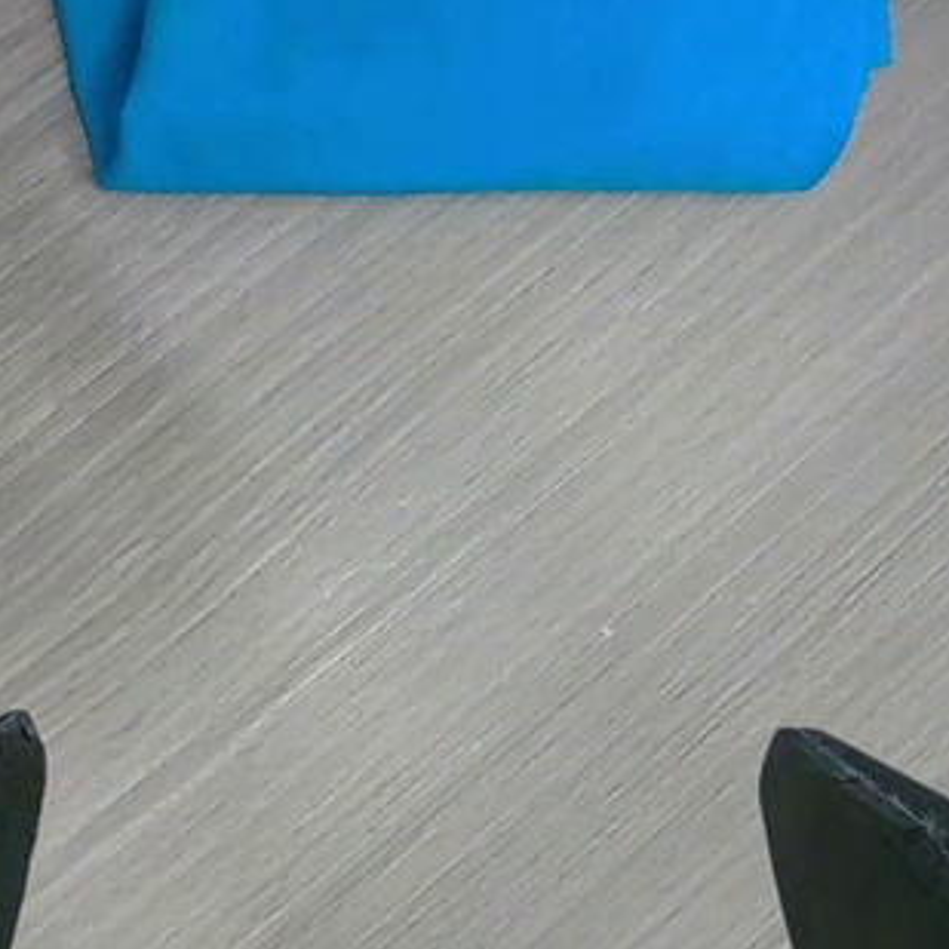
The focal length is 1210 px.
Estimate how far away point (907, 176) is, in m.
0.380
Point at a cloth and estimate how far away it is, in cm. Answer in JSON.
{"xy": [290, 16], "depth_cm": 29.3}
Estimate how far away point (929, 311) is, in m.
0.393
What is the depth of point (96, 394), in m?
0.318
